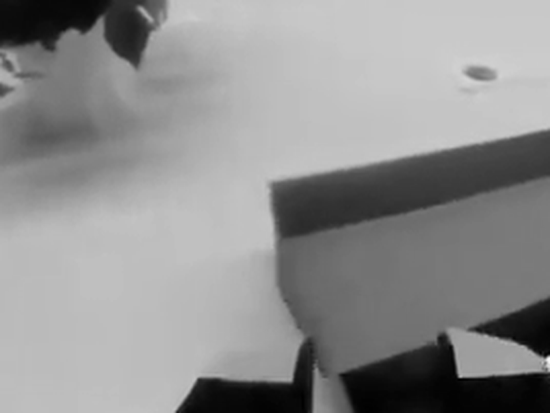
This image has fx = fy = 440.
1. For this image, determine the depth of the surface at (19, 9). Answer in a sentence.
The distance from the camera to the surface at (19, 9) is 12 inches.
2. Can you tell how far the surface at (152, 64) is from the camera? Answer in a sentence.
The range from the camera to the surface at (152, 64) is 23 inches.
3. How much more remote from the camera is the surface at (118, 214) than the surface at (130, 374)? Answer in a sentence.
The distance from the camera to the surface at (118, 214) exceeds that to the surface at (130, 374) by 4 inches.
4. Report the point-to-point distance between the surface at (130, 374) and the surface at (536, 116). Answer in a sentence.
Taking depth into account, the surface at (130, 374) and the surface at (536, 116) are 18 inches apart.
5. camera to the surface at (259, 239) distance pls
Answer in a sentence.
From the lens, the surface at (259, 239) is about 13 inches away.
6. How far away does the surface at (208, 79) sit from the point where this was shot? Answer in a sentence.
Measured from the camera, the surface at (208, 79) is 21 inches away.
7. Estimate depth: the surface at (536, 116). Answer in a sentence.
In camera coordinates, the surface at (536, 116) has a depth of 15 inches.
